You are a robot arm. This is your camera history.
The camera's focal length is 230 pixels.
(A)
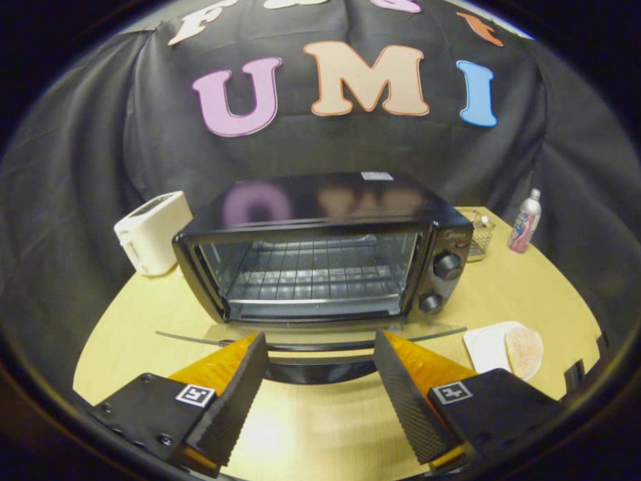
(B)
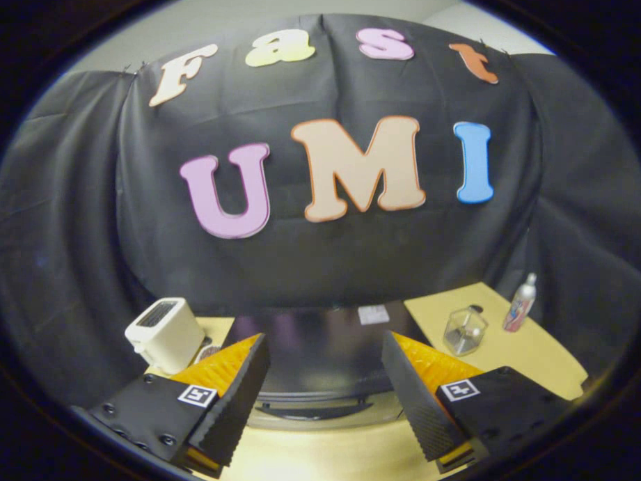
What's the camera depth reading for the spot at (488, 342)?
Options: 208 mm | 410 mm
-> 410 mm
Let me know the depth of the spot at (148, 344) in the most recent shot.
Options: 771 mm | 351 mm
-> 351 mm
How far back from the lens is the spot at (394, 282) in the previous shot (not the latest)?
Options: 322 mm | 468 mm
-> 322 mm
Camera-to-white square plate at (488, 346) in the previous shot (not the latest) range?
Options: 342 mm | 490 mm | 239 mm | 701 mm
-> 239 mm
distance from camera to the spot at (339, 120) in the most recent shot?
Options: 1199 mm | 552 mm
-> 552 mm
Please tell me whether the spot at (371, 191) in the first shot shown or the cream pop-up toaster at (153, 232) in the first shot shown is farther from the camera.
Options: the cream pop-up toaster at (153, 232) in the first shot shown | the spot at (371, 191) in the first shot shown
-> the cream pop-up toaster at (153, 232) in the first shot shown
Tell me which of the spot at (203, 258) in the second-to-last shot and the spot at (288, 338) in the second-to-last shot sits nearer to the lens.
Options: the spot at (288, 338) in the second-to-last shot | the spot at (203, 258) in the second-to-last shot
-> the spot at (203, 258) in the second-to-last shot
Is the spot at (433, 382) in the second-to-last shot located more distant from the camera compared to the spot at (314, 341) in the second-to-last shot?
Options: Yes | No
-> No
